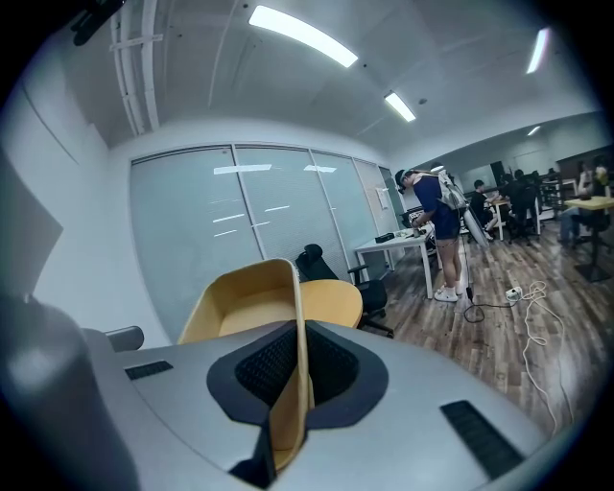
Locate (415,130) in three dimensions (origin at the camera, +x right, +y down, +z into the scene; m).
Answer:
(2.950, -3.168, 2.700)

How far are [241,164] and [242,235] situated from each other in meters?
0.751

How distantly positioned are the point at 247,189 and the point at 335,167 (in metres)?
1.476

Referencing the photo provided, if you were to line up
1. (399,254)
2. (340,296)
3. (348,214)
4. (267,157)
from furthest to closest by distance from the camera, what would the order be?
(399,254) > (348,214) > (267,157) > (340,296)

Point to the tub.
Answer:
(247, 299)

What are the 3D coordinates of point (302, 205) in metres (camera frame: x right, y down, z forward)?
(-0.044, -0.495, 1.646)

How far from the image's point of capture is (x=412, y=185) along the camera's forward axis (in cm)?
128.6

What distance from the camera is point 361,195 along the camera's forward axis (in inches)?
93.18

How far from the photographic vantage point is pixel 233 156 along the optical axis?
1249mm

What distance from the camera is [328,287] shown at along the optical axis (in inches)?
37.89

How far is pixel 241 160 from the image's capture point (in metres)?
1.297

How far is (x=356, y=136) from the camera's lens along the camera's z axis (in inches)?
105.28

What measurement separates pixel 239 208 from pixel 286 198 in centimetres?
52.3

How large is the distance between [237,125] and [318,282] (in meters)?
1.936

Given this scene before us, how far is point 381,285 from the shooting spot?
1.266 metres

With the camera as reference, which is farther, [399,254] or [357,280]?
[399,254]

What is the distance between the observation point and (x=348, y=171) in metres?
2.277

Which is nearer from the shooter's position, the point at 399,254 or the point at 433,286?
the point at 433,286
